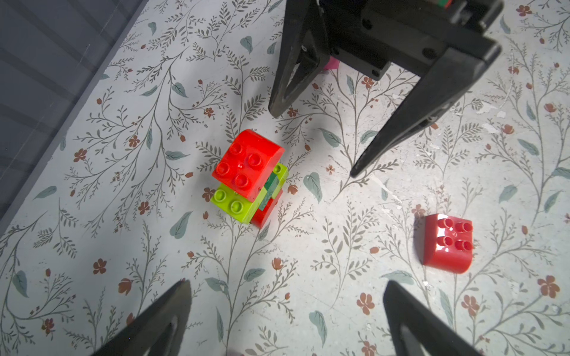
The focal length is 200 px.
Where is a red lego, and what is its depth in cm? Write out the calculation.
Location: (248, 162)
Edge pixels: (232, 189), (263, 137)
Apparent span = sqrt((263 - 232)^2 + (189 - 137)^2) = 61 px
True span ≈ 4.4 cm
Distance from the camera = focal length * true span / apparent span = 200 * 4.4 / 61 = 14.4 cm
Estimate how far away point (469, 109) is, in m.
0.241
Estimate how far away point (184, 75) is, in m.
0.294
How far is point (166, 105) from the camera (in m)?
0.283
